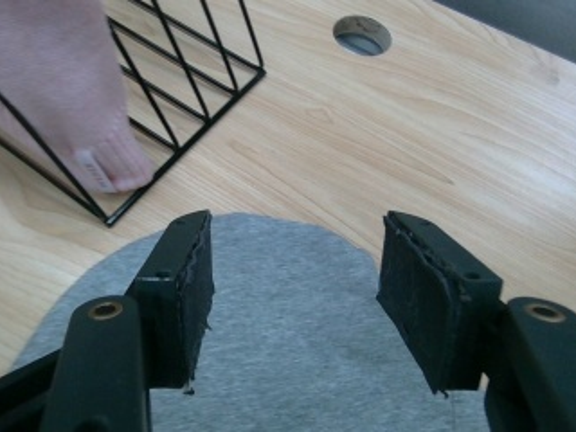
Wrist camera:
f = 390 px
Compare the depth of the surface at (45,310) and the surface at (389,24). Which is farther?
Answer:
surface at (389,24)
Would the surface at (521,157) be farther from the viewpoint than the surface at (83,279)? Reply YES or NO.
Answer:
YES.
how far away is the surface at (432,258) from the camera in this shot
Answer in metres. Leave out the unit.
Answer:
0.083
What is the depth value of the surface at (454,107) in metres? Leave out the unit.
Answer:
0.301
Please tell me the depth of the surface at (191,283) as seen from the camera. Answer in metres. Leave out the unit.
Answer:
0.080
I need the actual distance from the surface at (83,279) to the surface at (454,107), not the on-screen one. Answer in metres. Leave out the unit.
Answer:
0.279
Kindly provide the distance between the surface at (389,24) and the surface at (45,310). Answer in metres. Leave out the unit.
Answer:
0.332
